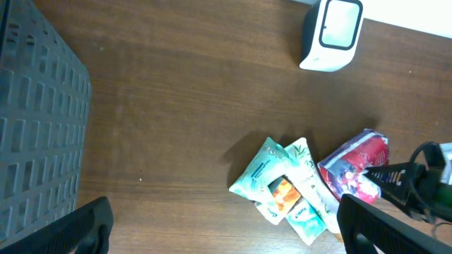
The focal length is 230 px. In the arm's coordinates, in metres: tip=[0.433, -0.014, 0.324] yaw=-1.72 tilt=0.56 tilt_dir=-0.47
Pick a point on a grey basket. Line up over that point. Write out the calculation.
Grey basket: at (44, 77)
Going straight down, the gripper lands at: (191, 158)
Offset right in the image ≈ -0.150 m
Offset up in the image ≈ 0.090 m
Image right, in the arm's axes = (cos(yaw), sin(yaw)) = (cos(-1.72), sin(-1.72)) = (-0.149, -0.989)
Image up, in the arm's axes = (-sin(yaw), cos(yaw)) = (0.989, -0.149)
Move = offset right * image right + offset up * image up = -0.150 * (-0.149, -0.989) + 0.090 * (0.989, -0.149) = (0.111, 0.135) m
Target = tip + move = (0.433, -0.014) + (0.111, 0.135) = (0.544, 0.121) m
Distance to move = sqrt(0.111^2 + 0.135^2) = 0.175 m
Lined up before moving (within 0.02 m)? 0.175 >= 0.02, so no
